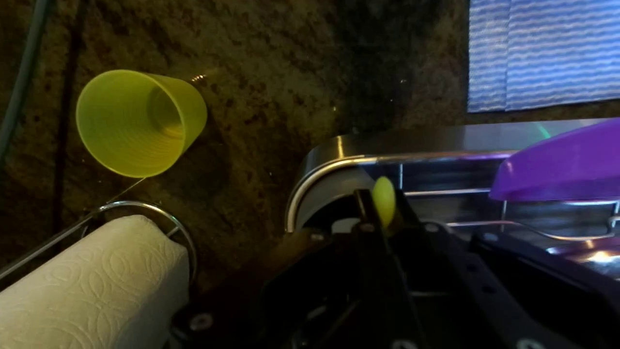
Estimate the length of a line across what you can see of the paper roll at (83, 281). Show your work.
Real span: about 13.9 cm
Edge pixels: (17, 281), (188, 282)
Span in pixels = sqrt((188 - 17)^2 + (282 - 281)^2) = 171 px
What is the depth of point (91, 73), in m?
0.319
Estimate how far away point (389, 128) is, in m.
0.325
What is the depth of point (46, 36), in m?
0.310
